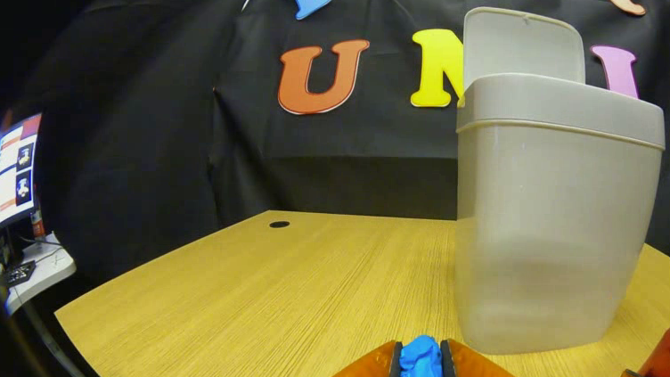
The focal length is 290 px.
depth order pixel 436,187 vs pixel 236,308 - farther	pixel 436,187
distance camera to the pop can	not found
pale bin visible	Y
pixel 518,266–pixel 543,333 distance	10.0 centimeters
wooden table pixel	241,301
